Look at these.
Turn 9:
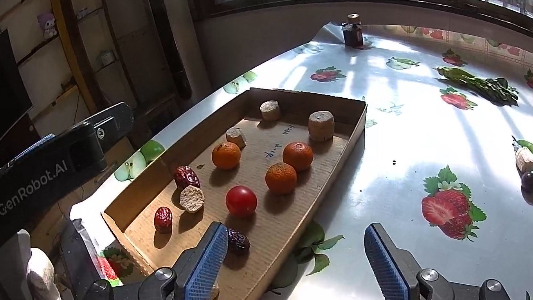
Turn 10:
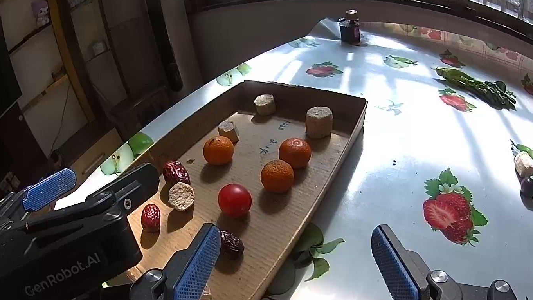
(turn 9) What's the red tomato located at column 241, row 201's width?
3.0 cm
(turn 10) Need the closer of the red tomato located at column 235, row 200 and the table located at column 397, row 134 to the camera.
The red tomato
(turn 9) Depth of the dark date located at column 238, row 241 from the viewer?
19.1 cm
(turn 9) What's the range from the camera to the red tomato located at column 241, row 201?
21.3 cm
